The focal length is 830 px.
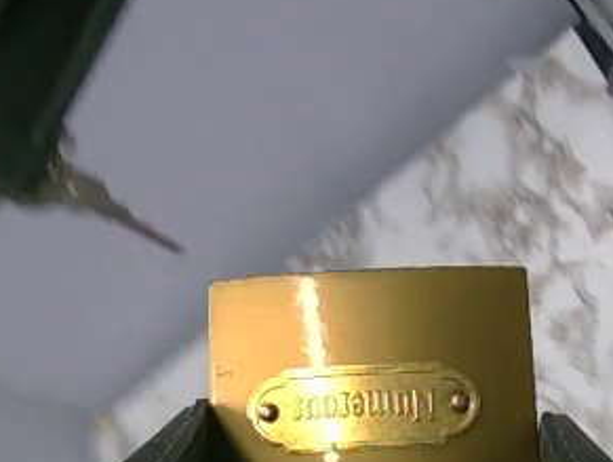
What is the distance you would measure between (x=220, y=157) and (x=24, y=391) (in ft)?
1.319

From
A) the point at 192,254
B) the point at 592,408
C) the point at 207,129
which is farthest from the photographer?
the point at 192,254

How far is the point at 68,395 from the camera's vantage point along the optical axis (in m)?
1.040

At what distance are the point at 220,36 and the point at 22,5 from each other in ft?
1.829

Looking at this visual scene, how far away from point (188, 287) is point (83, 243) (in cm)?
12.2

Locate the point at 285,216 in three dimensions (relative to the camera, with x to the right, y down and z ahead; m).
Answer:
(-0.020, -0.014, 0.895)

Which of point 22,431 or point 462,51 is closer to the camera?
point 462,51

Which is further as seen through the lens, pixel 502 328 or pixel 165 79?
pixel 165 79

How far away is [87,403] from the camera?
3.469ft

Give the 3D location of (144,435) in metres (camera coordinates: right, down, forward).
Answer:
(-0.183, 0.233, 0.951)

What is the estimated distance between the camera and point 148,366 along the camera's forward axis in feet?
3.356

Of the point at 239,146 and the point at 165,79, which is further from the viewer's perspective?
the point at 239,146

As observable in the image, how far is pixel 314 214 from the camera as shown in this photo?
2.938 feet

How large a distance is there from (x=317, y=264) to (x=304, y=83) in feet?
0.602

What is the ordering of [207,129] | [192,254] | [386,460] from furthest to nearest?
1. [192,254]
2. [207,129]
3. [386,460]

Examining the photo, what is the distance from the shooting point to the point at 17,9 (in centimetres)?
22.2

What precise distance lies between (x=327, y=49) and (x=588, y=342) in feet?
1.221

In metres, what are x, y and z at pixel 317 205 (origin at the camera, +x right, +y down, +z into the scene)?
(0.013, -0.025, 0.890)

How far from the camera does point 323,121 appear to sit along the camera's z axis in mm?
828

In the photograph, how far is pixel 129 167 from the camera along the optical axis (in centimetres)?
84.2

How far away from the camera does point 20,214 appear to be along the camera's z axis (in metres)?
0.862

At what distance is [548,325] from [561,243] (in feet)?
0.234

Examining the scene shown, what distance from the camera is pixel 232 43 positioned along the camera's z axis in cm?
77.1
